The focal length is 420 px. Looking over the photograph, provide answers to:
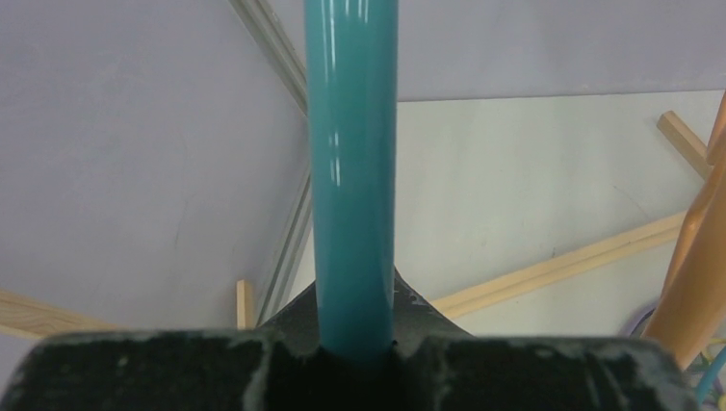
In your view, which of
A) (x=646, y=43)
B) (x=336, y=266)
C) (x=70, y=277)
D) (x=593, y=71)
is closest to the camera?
(x=336, y=266)

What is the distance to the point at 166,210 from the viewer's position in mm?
476

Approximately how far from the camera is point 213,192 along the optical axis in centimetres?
53.9

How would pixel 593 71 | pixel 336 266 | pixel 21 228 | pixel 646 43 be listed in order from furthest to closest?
pixel 593 71
pixel 646 43
pixel 21 228
pixel 336 266

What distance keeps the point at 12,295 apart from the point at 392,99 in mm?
334

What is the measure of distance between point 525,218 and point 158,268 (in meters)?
0.437

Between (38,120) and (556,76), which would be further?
(556,76)

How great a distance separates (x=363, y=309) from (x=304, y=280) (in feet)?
1.715

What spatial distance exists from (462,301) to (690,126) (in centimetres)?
35.5

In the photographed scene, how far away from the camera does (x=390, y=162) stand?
63 millimetres

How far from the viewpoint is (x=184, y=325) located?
0.514 m

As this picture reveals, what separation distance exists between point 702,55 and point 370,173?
0.597m

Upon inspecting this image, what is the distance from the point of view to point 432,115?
2.097ft

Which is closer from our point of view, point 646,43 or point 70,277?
point 70,277

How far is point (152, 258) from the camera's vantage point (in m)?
0.465

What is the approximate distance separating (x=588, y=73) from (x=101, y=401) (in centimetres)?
62.5

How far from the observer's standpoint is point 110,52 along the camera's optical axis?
15.88 inches

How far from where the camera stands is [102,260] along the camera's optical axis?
41.3 centimetres

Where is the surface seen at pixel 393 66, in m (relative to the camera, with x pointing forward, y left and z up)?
(0.058, -0.004, 0.020)

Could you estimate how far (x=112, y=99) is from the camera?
40.9 centimetres

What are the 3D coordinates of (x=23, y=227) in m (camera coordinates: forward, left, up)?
(0.348, 0.285, -0.019)

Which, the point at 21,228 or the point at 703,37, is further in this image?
the point at 703,37

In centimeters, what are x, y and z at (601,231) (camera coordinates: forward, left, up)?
(47.1, -27.3, -3.0)
